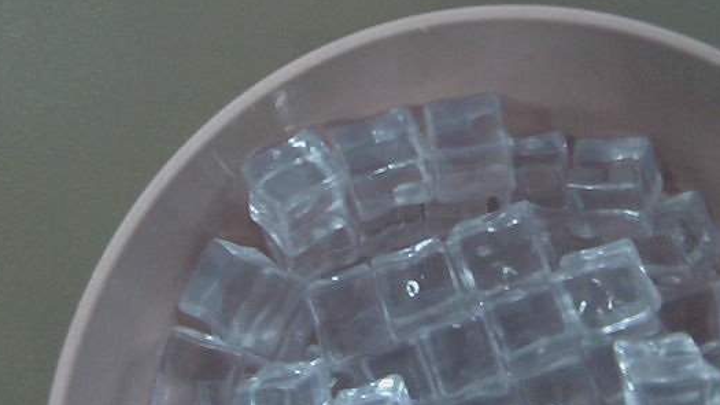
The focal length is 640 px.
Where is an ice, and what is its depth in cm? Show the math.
Location: (248, 302)
Edge pixels: (197, 265), (297, 335)
Span in pixels = √((297 - 197)² + (335 - 265)²) = 122 px
Real span ≈ 3.3 cm
Depth = focal length × real span / span in pixels = 640 × 3.3 / 122 = 17.3 cm
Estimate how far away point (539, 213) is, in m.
0.18
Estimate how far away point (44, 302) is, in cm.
23.9
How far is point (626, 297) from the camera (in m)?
0.16
